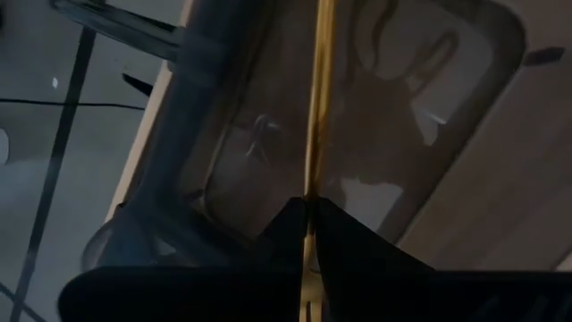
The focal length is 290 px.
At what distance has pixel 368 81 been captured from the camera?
0.146 metres

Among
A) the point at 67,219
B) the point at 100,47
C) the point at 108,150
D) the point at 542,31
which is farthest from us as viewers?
the point at 67,219

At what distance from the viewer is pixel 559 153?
13.0 cm

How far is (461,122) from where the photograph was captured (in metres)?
0.138

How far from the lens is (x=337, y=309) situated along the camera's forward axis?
0.257 ft

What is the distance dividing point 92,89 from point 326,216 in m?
1.437

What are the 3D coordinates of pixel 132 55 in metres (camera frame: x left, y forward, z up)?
(0.603, 1.117, 0.420)

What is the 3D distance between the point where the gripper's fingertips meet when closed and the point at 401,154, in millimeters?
67

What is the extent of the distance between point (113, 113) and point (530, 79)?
1.379 m

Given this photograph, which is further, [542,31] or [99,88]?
[99,88]

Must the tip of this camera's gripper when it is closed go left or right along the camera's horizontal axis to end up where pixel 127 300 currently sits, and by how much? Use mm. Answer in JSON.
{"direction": "left", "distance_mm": 30}

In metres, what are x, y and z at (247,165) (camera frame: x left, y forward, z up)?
(0.025, 0.176, -0.001)

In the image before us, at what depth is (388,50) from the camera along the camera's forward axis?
140mm

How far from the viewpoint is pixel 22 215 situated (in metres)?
1.536

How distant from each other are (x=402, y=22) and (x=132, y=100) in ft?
4.095

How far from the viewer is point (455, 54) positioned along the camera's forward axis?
13.2 centimetres

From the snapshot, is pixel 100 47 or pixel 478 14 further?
pixel 100 47

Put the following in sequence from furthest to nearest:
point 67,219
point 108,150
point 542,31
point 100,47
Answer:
point 67,219 → point 108,150 → point 100,47 → point 542,31

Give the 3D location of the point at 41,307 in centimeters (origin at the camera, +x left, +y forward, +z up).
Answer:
(145.3, 169.3, -84.5)

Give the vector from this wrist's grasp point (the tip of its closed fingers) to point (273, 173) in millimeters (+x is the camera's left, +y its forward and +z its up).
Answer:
(18, 63, 14)

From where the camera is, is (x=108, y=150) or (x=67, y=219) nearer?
(x=108, y=150)

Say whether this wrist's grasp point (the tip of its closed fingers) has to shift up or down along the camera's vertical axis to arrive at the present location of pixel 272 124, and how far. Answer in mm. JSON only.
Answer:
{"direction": "up", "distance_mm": 41}

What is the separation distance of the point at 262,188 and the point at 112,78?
4.151 feet

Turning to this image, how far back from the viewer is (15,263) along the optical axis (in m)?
1.661

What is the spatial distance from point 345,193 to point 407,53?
7.8cm

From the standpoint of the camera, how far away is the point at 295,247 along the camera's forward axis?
0.220 feet
